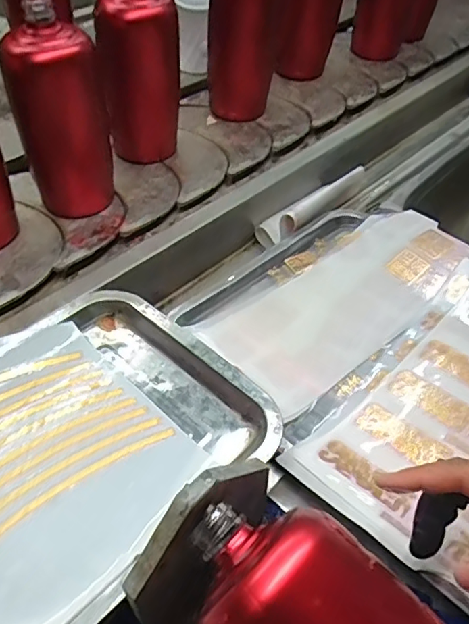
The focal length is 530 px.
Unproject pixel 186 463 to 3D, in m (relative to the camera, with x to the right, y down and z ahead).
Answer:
(-0.031, 0.098, 0.339)

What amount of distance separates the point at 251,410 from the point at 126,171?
370mm

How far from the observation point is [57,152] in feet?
1.709

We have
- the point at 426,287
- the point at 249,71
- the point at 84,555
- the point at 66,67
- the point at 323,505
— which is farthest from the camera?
the point at 249,71

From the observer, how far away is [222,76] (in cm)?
70.1

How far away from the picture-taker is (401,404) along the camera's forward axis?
0.428 meters

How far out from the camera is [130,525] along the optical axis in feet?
1.016

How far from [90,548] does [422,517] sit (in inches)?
7.56

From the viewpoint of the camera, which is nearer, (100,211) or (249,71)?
(100,211)

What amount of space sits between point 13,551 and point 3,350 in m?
0.147

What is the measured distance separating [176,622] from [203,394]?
0.144m

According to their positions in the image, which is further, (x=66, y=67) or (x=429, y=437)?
(x=66, y=67)

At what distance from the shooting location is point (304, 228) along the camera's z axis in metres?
0.564

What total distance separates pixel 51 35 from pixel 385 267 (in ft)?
1.224

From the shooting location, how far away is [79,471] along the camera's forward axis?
0.337 metres

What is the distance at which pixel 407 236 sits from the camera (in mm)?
566

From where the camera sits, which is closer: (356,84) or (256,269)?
(256,269)

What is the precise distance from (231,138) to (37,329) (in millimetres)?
393

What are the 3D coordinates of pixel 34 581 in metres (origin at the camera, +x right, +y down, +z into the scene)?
(-0.112, 0.150, 0.289)

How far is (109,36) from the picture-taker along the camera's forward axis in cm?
54.4

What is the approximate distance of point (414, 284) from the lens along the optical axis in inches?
20.88

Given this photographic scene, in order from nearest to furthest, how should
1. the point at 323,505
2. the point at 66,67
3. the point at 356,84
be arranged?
1. the point at 323,505
2. the point at 66,67
3. the point at 356,84

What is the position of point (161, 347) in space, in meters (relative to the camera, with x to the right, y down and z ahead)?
(-0.056, 0.028, 0.404)
